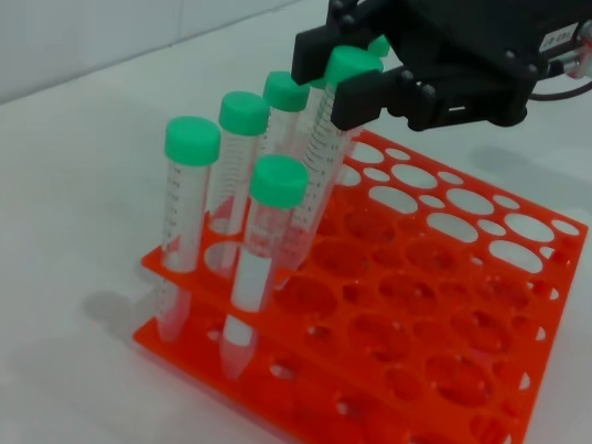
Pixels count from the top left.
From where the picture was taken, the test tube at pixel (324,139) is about 27.2 centimeters away.
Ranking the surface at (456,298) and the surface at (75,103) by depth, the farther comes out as the surface at (75,103).
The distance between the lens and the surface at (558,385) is 33.6 centimeters.
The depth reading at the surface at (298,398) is 27.8 centimeters.
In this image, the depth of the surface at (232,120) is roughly 26.2 centimeters.
